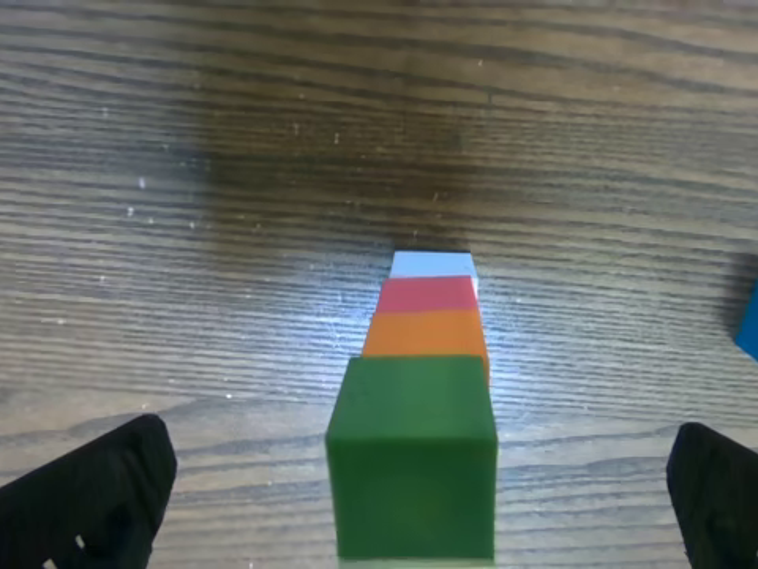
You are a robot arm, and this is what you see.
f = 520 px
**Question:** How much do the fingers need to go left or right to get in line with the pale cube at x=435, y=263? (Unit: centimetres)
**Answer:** Right 0.4 cm.

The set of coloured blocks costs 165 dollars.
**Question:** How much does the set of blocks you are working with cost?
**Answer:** 165 dollars

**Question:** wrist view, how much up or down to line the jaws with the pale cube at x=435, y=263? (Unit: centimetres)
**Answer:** Up 0.5 cm.

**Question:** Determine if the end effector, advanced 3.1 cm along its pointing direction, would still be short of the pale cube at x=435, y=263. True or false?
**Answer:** True.

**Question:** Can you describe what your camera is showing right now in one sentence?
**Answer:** My two black gripper fingers are on either side of some coloured blocks, with a green one nearest the camera, above a wood-grain surface, and part of a blue block shows at the right edge.

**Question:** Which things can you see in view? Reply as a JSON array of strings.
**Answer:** ["green block", "orange block", "red block", "pale blue block", "blue block", "wood-grain surface", "black gripper fingers"]

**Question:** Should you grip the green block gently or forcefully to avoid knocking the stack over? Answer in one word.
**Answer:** Gently

